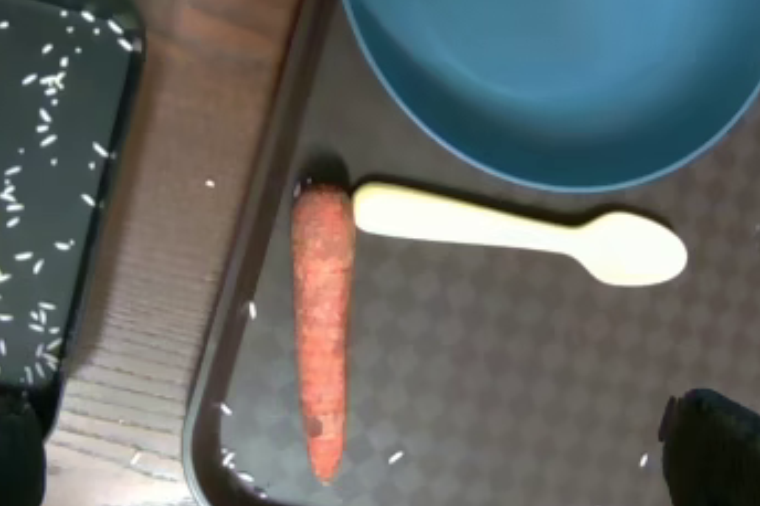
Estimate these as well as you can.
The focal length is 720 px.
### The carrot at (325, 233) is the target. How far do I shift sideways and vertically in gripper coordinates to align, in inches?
0.3 in left, then 3.0 in down.

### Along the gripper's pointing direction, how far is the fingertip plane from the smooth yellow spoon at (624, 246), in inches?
Roughly 8.4 in.

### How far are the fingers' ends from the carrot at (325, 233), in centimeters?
approx 19.5 cm

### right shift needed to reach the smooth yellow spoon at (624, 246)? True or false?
True

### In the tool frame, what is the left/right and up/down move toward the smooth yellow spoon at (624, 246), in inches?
5.1 in right, then 4.0 in down.

